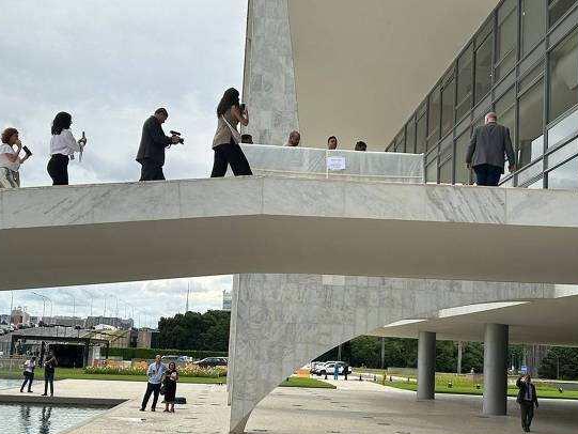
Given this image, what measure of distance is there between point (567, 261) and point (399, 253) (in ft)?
8.85

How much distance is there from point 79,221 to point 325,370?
208 ft

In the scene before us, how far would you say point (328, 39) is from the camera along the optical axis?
1058 inches

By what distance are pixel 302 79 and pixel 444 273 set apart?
16184mm

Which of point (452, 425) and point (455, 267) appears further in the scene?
point (452, 425)

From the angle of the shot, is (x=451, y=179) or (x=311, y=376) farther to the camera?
(x=311, y=376)

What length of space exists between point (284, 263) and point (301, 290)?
6.86m

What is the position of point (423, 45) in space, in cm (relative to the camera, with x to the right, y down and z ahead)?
(413, -527, 2597)

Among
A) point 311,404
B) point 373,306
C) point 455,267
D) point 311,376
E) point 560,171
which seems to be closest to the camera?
point 455,267

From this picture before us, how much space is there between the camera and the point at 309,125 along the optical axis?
121ft

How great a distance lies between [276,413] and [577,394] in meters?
33.8

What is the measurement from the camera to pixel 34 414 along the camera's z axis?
88.2ft

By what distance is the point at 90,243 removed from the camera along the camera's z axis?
1187 cm

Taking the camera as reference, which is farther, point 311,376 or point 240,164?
point 311,376

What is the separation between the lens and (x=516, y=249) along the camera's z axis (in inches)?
498

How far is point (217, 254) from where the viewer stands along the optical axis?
14.0 m

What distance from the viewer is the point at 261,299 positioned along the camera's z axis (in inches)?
850

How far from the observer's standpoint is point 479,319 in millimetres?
30821

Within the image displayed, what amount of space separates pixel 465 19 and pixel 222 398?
734 inches

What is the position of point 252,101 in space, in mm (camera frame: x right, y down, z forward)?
(-1085, -3472, 25488)

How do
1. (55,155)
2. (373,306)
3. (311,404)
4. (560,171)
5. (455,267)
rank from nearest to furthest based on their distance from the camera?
(55,155), (455,267), (560,171), (373,306), (311,404)

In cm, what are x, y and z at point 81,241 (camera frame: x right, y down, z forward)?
(-282, 33, 1167)

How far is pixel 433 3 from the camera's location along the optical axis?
23009mm
